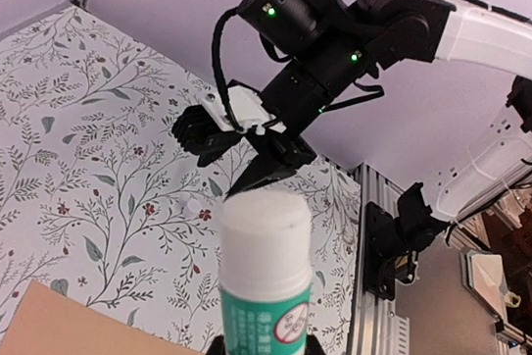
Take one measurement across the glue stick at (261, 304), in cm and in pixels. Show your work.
True span ≈ 1.7 cm
Edges: (221, 304), (308, 304)
Span in pixels = 308 − 221 = 87 px
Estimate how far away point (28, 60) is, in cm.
41.2
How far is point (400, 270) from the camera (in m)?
0.559
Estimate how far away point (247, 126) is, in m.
0.251
